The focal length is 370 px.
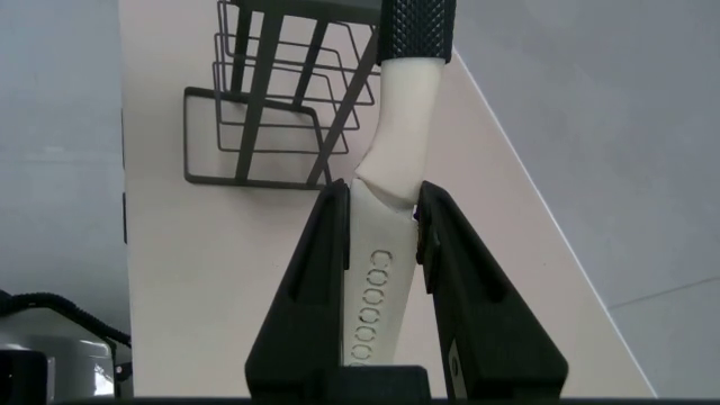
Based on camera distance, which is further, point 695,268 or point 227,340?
point 695,268

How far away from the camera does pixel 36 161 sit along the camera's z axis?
3.332 ft

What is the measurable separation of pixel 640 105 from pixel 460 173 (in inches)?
9.35

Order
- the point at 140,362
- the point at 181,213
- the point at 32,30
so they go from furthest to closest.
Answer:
the point at 32,30 > the point at 181,213 > the point at 140,362

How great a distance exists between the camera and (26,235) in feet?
3.016

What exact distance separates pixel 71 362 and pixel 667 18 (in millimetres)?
1027

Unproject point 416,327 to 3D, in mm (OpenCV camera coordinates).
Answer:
(59, 122, 361)

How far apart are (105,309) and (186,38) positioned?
0.766 metres

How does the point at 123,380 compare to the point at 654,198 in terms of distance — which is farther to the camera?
the point at 123,380

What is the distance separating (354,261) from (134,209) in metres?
0.269

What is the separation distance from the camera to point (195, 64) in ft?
1.352

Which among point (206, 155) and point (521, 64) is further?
point (521, 64)

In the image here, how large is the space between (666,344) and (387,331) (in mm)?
518

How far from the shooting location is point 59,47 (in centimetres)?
121.6

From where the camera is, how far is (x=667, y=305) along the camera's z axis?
455 mm

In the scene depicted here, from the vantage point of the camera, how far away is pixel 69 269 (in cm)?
90.9

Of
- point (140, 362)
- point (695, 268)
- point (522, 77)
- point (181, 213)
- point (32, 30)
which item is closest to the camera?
point (140, 362)

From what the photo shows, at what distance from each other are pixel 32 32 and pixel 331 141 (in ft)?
4.821

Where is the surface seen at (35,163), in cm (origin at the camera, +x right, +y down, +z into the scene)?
(-89.0, -11.1, 101.1)

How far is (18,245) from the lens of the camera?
0.903 m

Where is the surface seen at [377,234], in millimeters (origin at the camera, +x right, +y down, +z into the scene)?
(7, 10, 119)

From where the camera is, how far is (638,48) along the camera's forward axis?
0.455 m

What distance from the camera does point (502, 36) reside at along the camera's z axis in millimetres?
636
